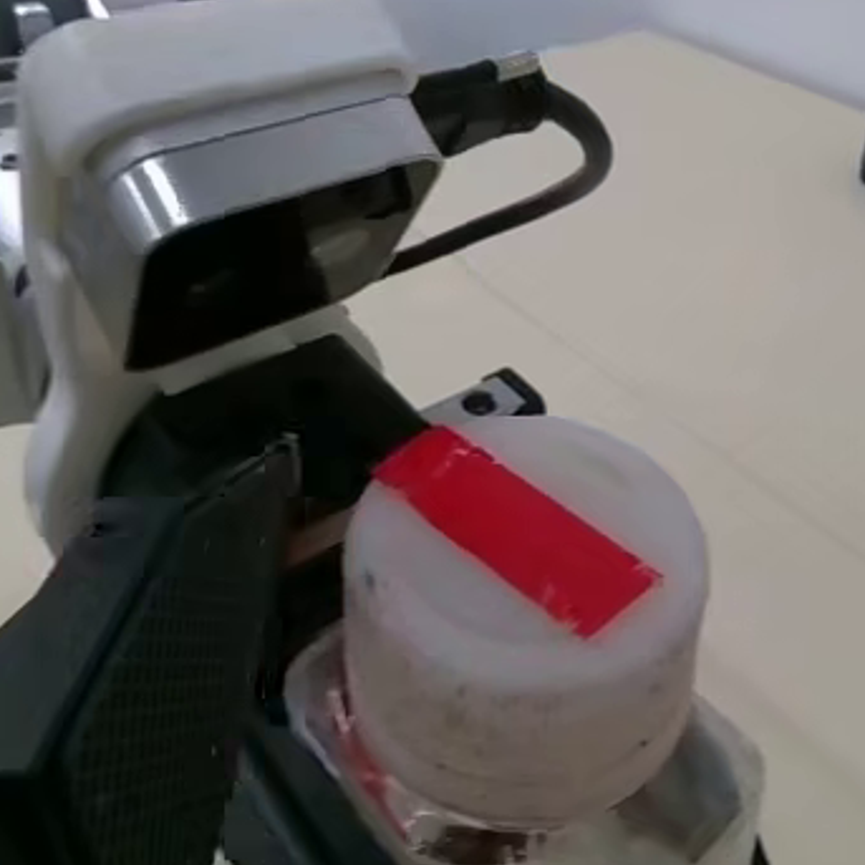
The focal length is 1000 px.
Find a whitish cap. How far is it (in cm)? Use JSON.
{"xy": [523, 591], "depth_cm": 10.0}
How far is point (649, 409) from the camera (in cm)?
41.9
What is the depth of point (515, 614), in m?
0.098
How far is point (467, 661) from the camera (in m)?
0.095
